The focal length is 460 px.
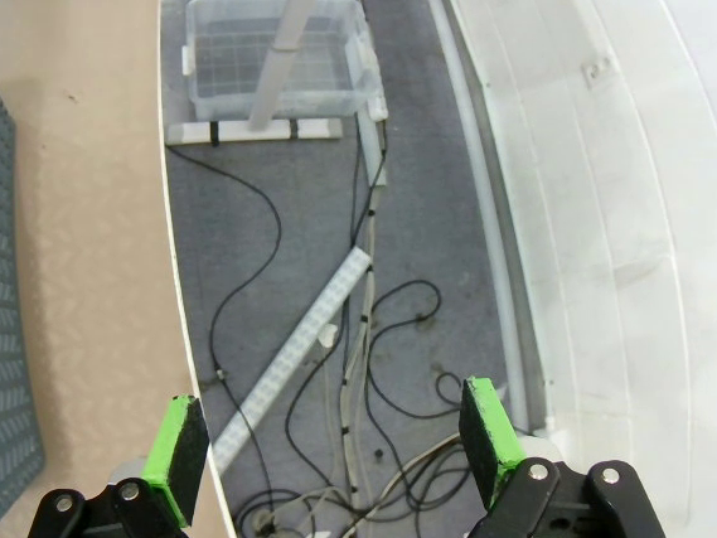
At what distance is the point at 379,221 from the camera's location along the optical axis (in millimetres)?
1329

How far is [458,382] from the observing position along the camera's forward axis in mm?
1321

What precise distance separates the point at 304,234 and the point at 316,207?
0.296 ft

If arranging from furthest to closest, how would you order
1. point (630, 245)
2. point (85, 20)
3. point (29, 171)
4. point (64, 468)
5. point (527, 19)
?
point (527, 19) > point (630, 245) > point (85, 20) > point (29, 171) > point (64, 468)

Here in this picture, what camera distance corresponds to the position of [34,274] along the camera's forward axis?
10.55 inches

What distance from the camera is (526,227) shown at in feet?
4.390

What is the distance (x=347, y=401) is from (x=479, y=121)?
984mm

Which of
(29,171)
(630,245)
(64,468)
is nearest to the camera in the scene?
(64,468)

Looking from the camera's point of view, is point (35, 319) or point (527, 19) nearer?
point (35, 319)

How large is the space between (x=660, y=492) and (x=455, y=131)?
1259 millimetres

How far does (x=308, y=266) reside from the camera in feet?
4.068

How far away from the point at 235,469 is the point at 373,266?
67.6 centimetres

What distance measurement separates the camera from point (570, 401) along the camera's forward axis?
121.9 centimetres

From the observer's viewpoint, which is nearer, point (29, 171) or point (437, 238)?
point (29, 171)

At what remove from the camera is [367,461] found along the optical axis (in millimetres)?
1196

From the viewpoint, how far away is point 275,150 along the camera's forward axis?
1268 millimetres

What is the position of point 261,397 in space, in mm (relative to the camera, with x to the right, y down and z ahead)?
(-251, 332, 1136)

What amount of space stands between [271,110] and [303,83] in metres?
0.255

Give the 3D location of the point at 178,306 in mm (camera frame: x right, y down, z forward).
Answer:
(-124, 26, 300)

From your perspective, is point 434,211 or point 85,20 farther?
point 434,211

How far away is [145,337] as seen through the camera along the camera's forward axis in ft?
0.948

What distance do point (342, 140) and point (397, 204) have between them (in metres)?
0.255

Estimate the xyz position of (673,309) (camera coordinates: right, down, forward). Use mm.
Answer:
(725, 87, 879)
